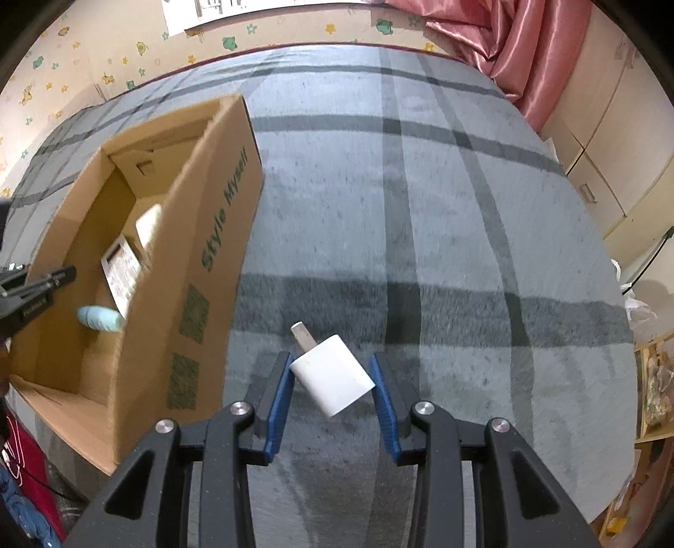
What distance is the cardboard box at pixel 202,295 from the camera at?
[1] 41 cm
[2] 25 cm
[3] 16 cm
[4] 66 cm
3

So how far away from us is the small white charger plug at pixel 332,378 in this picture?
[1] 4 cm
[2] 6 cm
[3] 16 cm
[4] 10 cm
4

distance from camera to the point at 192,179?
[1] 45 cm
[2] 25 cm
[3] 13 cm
3

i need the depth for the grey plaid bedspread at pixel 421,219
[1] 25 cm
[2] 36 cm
1

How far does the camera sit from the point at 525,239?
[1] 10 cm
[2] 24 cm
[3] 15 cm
2

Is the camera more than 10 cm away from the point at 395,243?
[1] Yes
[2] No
1

